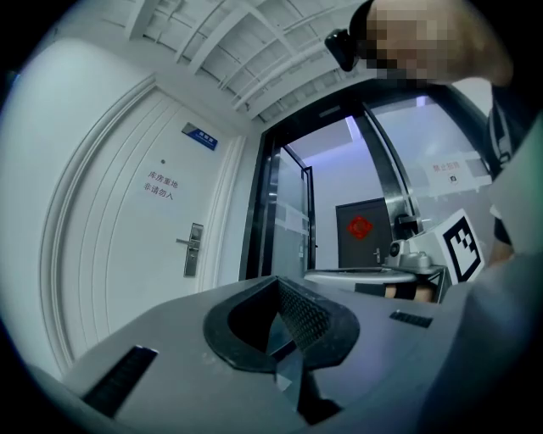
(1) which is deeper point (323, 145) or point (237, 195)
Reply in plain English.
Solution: Point (323, 145), it's more distant.
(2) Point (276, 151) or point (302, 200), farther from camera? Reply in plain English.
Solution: Point (302, 200) lies farther out.
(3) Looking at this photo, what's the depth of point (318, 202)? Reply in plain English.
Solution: Looks like 392cm.
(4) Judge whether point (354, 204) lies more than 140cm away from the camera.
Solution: Yes.
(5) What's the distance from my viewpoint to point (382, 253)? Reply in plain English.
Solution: Maybe 251cm.
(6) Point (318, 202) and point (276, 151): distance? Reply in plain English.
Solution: About 302cm apart.
